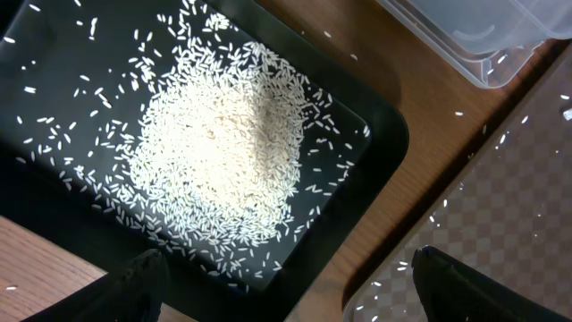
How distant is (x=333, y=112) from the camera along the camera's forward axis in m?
0.215

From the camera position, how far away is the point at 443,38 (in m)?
0.210

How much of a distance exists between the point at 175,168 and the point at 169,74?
2.60 inches

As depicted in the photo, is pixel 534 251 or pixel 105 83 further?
pixel 534 251

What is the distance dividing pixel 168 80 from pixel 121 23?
47 millimetres

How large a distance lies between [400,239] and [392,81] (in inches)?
4.96

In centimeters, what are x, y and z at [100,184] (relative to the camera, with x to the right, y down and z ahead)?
(-13.6, 1.7, 20.8)

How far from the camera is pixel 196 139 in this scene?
0.682 feet

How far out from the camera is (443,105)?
0.224 m

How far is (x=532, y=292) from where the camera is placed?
25.5cm

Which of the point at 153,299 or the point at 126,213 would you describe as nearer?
the point at 153,299

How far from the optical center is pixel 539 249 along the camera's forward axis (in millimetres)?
249

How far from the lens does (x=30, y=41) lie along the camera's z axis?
0.191 m

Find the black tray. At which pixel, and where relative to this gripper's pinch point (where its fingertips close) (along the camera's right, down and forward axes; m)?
[45, 179], offset (-0.173, -0.021, 0.110)

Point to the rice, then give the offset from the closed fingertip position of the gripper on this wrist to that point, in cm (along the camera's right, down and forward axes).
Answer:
(219, 170), offset (-5.0, -2.7, 11.7)

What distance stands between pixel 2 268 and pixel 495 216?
0.390 m

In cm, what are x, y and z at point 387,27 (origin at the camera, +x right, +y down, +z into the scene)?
(7.2, -9.8, 21.2)

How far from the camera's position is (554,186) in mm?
241

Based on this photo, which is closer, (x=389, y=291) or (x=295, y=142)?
(x=295, y=142)
